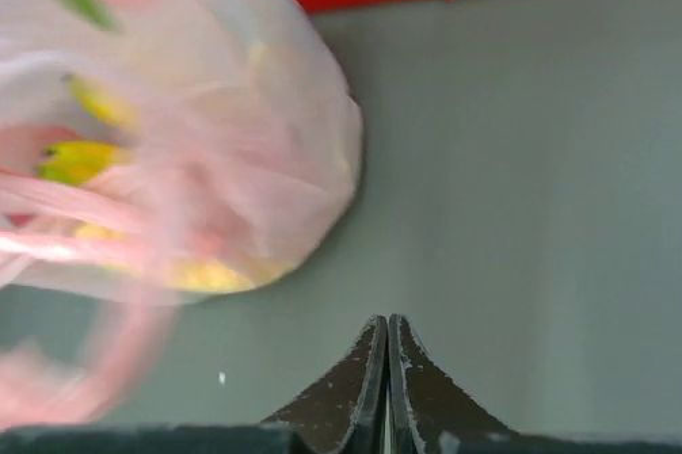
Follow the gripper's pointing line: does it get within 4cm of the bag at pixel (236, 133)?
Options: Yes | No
No

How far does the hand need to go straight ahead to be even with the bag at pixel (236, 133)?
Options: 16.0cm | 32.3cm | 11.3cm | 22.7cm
16.0cm

